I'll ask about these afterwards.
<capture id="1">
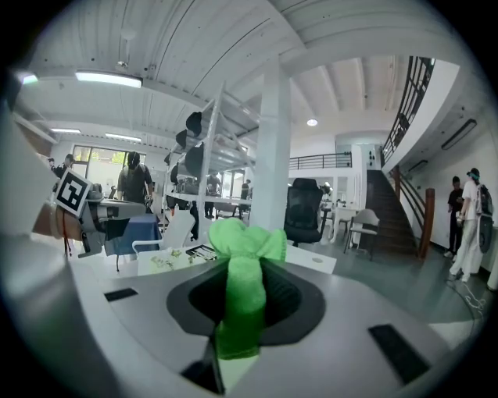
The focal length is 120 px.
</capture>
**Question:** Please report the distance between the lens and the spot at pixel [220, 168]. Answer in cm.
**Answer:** 157

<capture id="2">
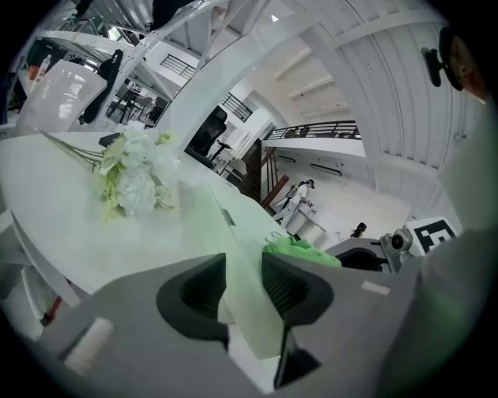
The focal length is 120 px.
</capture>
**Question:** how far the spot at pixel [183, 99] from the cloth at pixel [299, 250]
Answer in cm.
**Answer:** 92

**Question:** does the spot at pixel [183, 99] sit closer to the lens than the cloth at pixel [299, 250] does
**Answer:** No

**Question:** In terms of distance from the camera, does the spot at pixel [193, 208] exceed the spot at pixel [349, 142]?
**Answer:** No

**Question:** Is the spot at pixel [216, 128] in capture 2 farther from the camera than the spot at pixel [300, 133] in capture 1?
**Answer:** No

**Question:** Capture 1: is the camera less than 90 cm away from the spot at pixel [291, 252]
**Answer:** Yes

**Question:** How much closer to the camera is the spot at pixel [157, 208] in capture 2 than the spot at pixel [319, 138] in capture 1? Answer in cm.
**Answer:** 507

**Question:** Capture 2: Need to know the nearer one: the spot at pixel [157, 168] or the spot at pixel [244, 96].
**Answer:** spot at pixel [157, 168]

